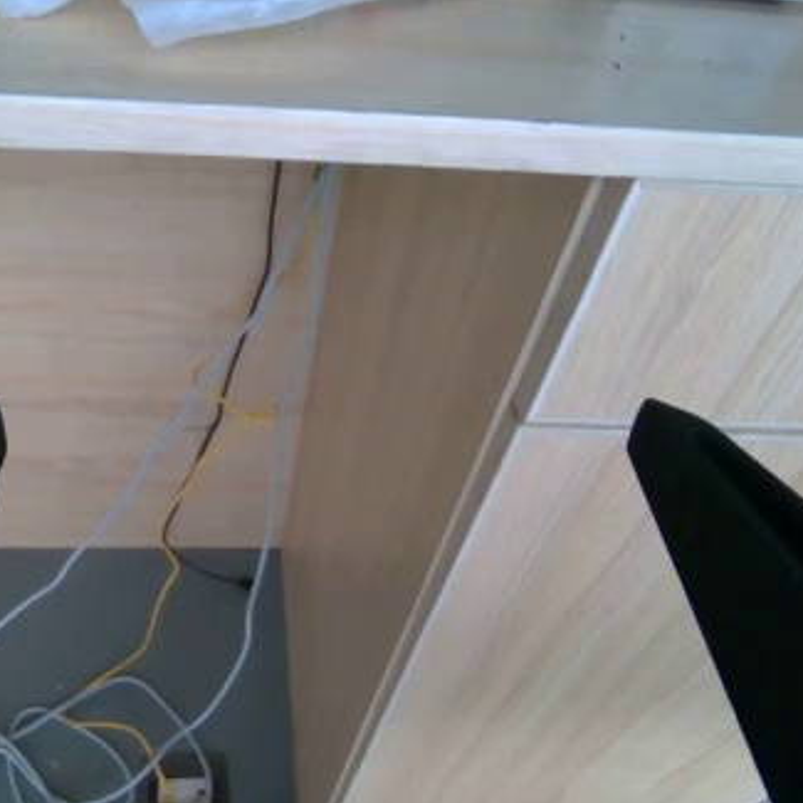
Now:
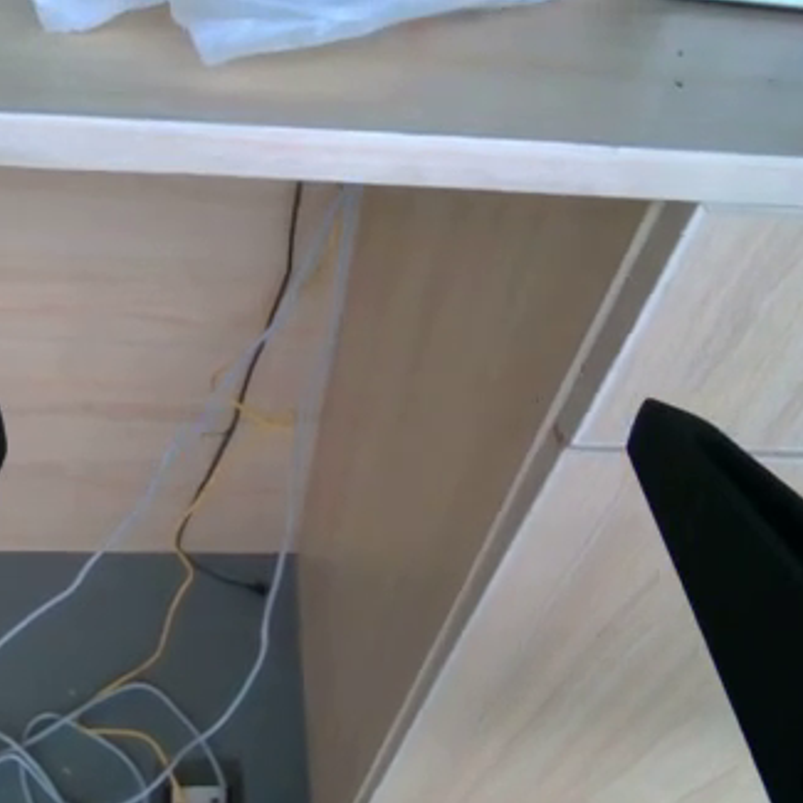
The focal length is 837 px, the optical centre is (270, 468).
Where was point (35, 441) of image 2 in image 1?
[25, 437]
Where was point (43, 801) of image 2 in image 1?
[30, 795]
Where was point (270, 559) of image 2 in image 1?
[254, 553]
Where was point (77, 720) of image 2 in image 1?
[64, 713]
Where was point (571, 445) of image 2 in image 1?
[526, 423]
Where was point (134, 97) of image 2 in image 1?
[85, 78]
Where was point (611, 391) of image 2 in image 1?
[561, 367]
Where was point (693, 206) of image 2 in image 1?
[629, 182]
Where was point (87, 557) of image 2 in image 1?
[70, 552]
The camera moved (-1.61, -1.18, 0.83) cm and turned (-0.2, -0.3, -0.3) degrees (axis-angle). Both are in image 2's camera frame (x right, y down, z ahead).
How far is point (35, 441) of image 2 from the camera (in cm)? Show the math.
Same point in image 1: (25, 437)
Lens distortion: small
Corrected for the turn = (25, 437) rotated by (0.2, 0.3, 0.3) degrees = (30, 433)
Parallax in y = 433 - 441 = -8 px, too small to triangulate
Estimated depth ≈ 108.5 cm
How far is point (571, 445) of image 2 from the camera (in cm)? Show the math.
Same point in image 1: (526, 423)
Lens distortion: small
Corrected for the turn = (526, 423) rotated by (0.2, 0.3, 0.3) degrees = (531, 421)
Parallax in x = 531 - 571 = -40 px
Pixels from centre = 531 - 270 = 261 px
Depth = (focal length · move right - pixels from centre · move ahead) / parallax = (837 · (-1.61) - 261 · 0.83) / (-40) = (-1347.57 - 216.63) / (-40) = -1564.2 / (-40) = 39.1 cm
